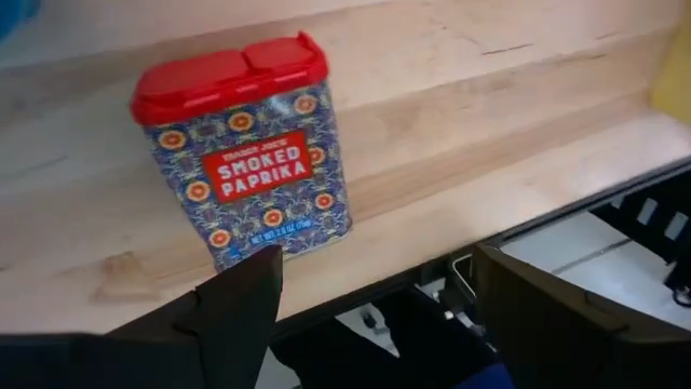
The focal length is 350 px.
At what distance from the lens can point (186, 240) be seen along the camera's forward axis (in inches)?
7.21

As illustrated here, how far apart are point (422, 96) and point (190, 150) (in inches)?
4.99

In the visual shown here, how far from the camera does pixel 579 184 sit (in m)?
0.302

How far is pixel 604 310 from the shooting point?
0.217 ft

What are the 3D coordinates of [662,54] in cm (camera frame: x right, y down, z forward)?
(22.7, -10.4, 25.1)

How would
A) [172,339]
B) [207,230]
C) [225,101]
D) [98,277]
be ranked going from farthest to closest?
[98,277]
[207,230]
[225,101]
[172,339]

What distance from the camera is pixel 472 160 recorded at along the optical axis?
0.235m

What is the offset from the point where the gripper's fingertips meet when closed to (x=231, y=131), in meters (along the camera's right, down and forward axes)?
(-0.049, -0.041, 0.007)

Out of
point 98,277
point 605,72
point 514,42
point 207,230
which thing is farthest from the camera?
point 605,72

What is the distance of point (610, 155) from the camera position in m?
0.297

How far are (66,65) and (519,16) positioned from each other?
21.1 centimetres

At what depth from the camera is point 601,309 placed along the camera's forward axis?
0.067m

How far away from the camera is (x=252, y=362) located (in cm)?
8.1

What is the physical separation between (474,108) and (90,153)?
198 mm

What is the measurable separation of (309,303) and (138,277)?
0.110 m

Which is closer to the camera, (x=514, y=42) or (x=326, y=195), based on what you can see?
(x=326, y=195)

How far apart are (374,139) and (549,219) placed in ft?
0.696

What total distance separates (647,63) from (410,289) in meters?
0.240

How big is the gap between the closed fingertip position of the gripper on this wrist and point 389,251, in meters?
0.146

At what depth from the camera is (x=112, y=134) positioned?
0.469ft

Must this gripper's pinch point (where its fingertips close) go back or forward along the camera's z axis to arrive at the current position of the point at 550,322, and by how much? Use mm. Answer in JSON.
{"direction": "back", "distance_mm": 37}

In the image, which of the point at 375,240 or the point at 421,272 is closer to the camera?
the point at 375,240

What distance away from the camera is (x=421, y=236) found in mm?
258

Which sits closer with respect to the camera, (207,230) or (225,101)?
(225,101)

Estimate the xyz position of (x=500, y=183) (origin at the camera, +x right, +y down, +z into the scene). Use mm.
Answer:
(113, -11, 260)

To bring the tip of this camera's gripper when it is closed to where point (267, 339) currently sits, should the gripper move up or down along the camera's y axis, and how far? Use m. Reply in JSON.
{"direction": "down", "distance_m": 0.018}

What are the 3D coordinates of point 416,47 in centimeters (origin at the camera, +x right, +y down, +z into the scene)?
(3.4, -7.6, 17.5)
